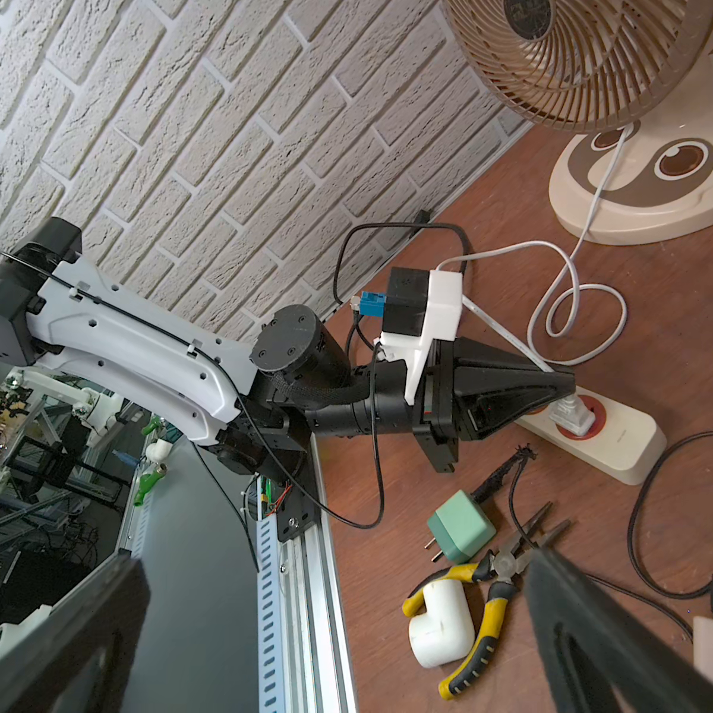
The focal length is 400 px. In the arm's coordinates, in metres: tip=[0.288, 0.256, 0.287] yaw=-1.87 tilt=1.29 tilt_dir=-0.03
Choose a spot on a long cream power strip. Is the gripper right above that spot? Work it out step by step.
Long cream power strip: pixel (625, 447)
Going straight down, the gripper lands at: (647, 675)
Error right in the image ~ 0.045 m (measured in the arm's xy plane; from this camera angle, the point appears left of the landing spot)
Error up in the image ~ 0.119 m
Image right, in the arm's axes = (cos(yaw), sin(yaw)) = (cos(-1.87), sin(-1.87)) = (-0.295, -0.956)
Image up, in the arm's axes = (-sin(yaw), cos(yaw)) = (0.956, -0.295)
Move = error right * image right + error up * image up = 0.045 * (-0.295, -0.956) + 0.119 * (0.956, -0.295) = (0.100, -0.078) m
Target = tip + move = (0.288, 0.256) + (0.100, -0.078) = (0.388, 0.178) m
Length of the move = sqrt(0.100**2 + (-0.078)**2) = 0.127 m
Lined up (within 0.02 m)? 0.127 >= 0.02, so no
